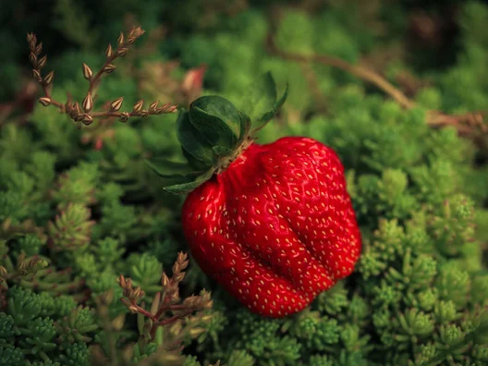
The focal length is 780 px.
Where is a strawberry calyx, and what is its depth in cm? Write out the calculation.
Position in the image: (217, 133)
Endpoints: (164, 189), (274, 85)
Size in pixels = √((274 − 164)² + (189 − 85)²) = 151 px
Physical size ≈ 3.4 cm
Depth = focal length × physical size ÷ size in pixels = 780 × 3.4 ÷ 151 = 17.6 cm
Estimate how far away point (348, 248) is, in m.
0.182
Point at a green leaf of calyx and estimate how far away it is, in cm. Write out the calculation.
Position in the image: (194, 141)
Endpoints: (179, 112), (210, 166)
Size in pixels = √((210 − 179)² + (166 − 112)²) = 62 px
Physical size ≈ 1.4 cm
Depth = focal length × physical size ÷ size in pixels = 780 × 1.4 ÷ 62 = 17.6 cm
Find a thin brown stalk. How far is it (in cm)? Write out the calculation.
Position in the image: (347, 68)
Endpoints: (267, 41), (415, 103)
Size in pixels = √((415 − 267)² + (103 − 41)²) = 160 px
Physical size ≈ 4.9 cm
Depth = focal length × physical size ÷ size in pixels = 780 × 4.9 ÷ 160 = 23.9 cm
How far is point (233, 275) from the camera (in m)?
0.176
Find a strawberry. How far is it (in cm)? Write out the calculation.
Position in the image: (263, 206)
Endpoints: (202, 97), (313, 298)
Size in pixels = √((313 − 202)² + (298 − 97)²) = 230 px
Physical size ≈ 5.2 cm
Depth = focal length × physical size ÷ size in pixels = 780 × 5.2 ÷ 230 = 17.6 cm
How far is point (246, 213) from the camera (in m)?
0.171
